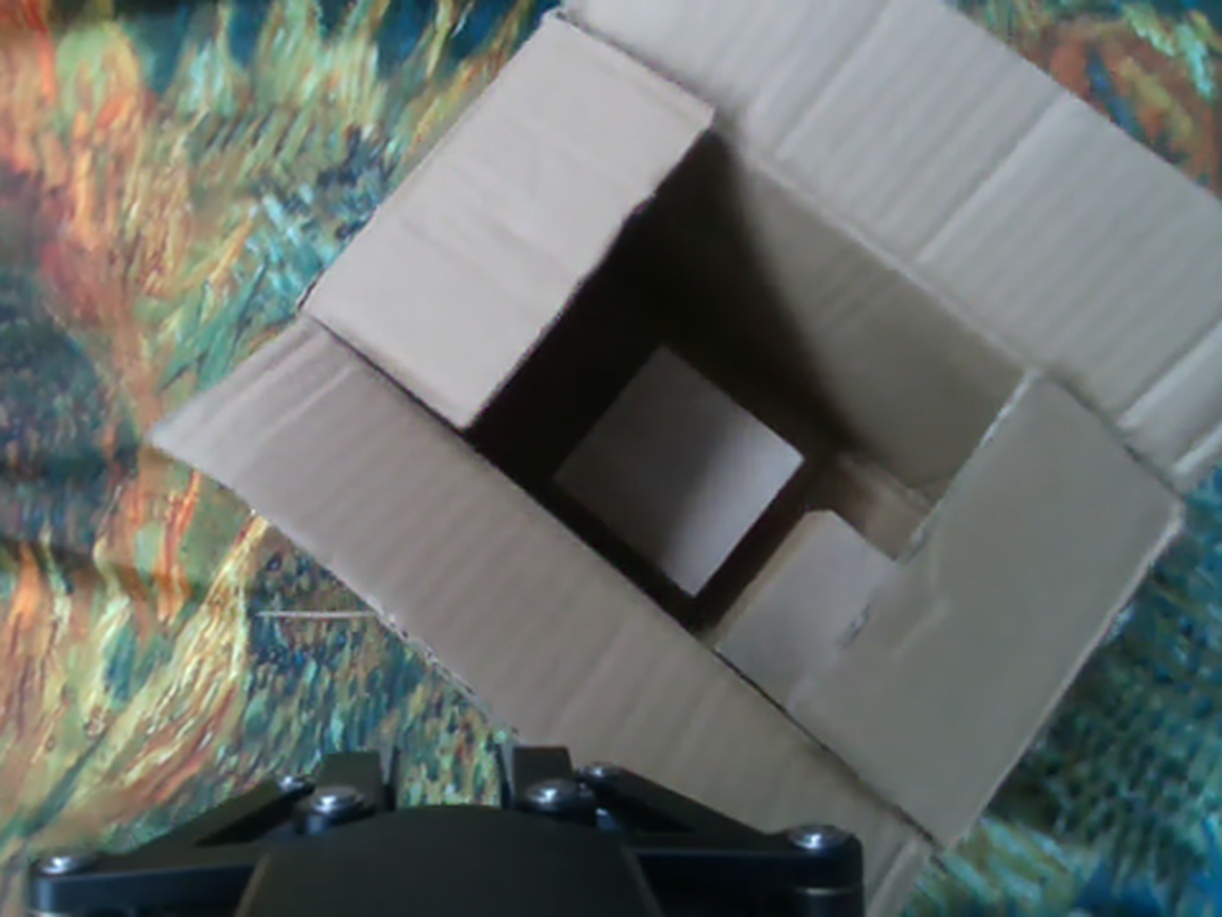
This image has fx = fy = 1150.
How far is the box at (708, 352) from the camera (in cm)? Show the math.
Physical size ≈ 20.2 cm
Opposite edges: (431, 151), (1098, 635)
Size in the image = sqrt((1098 - 431)^2 + (635 - 151)^2) = 824 px
Distance = focal length * physical size / size in the image = 1150 * 20.2 / 824 = 28.2 cm
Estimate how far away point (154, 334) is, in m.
0.45
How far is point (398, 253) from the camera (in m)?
0.30
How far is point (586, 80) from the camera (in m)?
0.30
